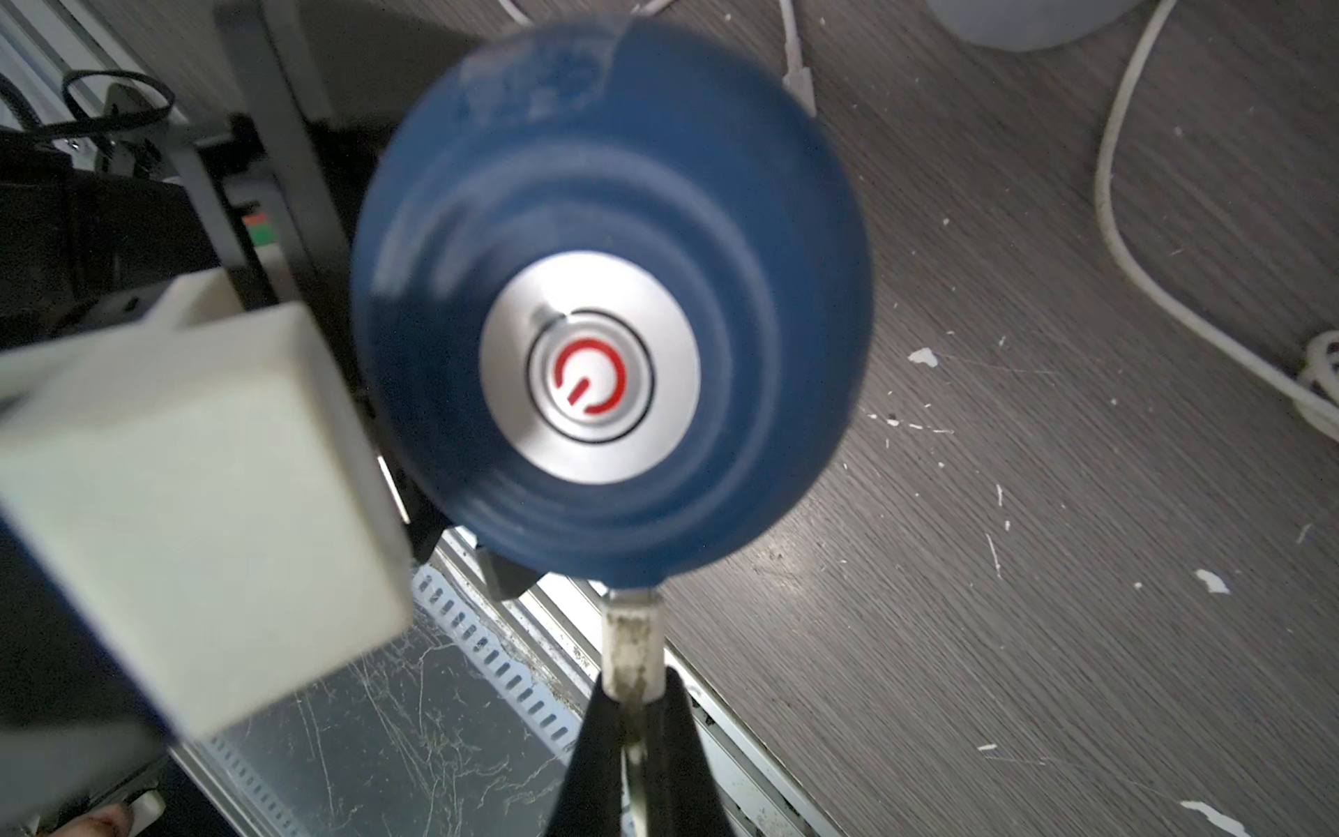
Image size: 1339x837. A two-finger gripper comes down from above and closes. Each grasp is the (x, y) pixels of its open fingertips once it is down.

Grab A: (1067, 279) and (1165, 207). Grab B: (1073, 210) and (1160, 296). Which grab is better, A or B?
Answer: A

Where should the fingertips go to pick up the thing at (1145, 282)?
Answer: [[1069, 280], [1165, 225]]

